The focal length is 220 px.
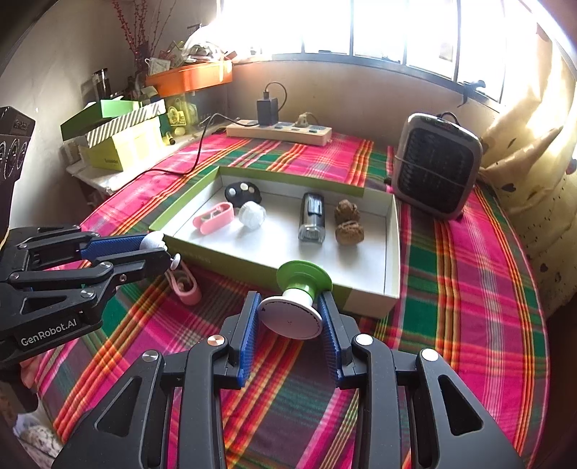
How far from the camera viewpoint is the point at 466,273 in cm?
19.7

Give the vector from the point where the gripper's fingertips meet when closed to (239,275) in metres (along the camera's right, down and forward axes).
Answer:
(-0.042, -0.008, 0.061)

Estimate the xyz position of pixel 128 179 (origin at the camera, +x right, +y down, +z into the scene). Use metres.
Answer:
(-0.343, -0.137, 0.379)

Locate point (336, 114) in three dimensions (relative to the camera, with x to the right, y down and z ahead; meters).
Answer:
(0.135, -0.347, 0.522)

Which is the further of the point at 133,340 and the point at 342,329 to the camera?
the point at 133,340

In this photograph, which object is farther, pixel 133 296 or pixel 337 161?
pixel 337 161

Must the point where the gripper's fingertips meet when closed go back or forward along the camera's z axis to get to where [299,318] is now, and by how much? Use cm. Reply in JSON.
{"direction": "back", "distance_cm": 2.7}

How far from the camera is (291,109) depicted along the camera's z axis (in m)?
0.567

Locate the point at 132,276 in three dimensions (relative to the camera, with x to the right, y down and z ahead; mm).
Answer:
(-89, 20, 105)

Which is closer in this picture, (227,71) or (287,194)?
(287,194)

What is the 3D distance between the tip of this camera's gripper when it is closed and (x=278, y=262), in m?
0.087

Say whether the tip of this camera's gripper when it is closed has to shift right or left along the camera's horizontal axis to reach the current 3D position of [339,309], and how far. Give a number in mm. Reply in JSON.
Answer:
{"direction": "right", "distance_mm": 43}

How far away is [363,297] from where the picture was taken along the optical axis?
0.153 m

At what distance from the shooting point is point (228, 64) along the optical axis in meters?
0.486

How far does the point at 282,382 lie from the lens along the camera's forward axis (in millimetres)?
136

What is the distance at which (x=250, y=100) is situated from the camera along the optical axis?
0.599m

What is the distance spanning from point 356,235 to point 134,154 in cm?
53.7

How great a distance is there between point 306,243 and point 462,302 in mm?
184

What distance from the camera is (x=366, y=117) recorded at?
488 millimetres

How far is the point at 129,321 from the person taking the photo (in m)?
0.163

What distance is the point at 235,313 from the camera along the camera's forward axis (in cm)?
17.7

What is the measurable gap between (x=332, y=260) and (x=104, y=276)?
190mm

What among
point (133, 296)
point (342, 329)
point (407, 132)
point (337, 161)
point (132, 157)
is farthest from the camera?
point (132, 157)

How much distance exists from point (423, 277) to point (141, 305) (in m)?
0.286

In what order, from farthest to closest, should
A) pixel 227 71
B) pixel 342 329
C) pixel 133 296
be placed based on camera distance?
1. pixel 227 71
2. pixel 133 296
3. pixel 342 329

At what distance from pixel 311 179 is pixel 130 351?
0.888 ft

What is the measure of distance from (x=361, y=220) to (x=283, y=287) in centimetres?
17.2
